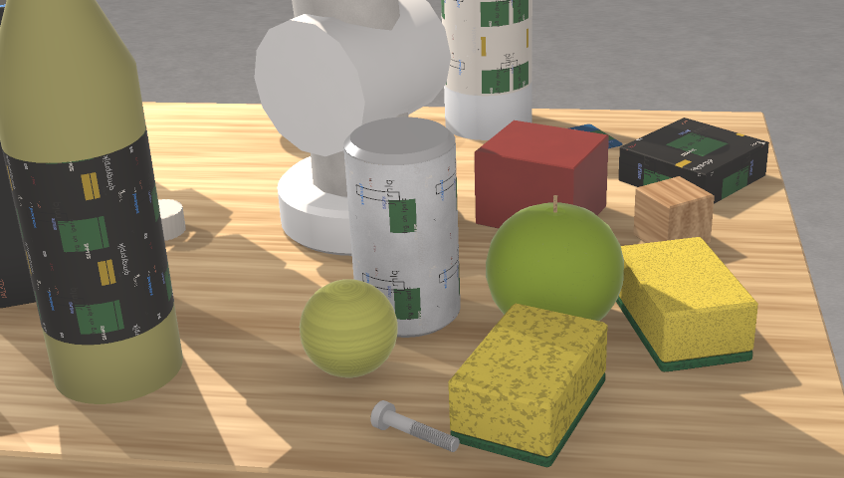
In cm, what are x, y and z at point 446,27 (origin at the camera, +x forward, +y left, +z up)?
(96.8, -2.0, 17.6)

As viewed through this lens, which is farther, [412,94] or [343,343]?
[412,94]

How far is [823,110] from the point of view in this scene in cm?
270.1

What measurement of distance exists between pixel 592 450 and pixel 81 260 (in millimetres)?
289

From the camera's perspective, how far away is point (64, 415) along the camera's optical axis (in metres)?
0.657

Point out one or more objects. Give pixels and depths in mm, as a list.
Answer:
- can [406,218]: 674 mm
- cube [673,211]: 779 mm

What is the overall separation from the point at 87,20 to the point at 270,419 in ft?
0.768

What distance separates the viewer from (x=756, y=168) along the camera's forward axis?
890mm

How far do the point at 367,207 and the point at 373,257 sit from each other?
3.2 cm

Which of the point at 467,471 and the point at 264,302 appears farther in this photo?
the point at 264,302

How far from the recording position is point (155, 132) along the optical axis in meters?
1.037

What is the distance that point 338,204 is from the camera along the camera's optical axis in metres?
0.807

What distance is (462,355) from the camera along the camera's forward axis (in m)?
0.696

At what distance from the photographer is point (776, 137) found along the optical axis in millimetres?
2566

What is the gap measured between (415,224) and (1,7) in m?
0.276

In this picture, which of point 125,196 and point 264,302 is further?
point 264,302

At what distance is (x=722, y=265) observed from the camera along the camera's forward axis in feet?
2.294

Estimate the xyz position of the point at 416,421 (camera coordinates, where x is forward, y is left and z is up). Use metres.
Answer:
(0.620, 0.003, -0.097)
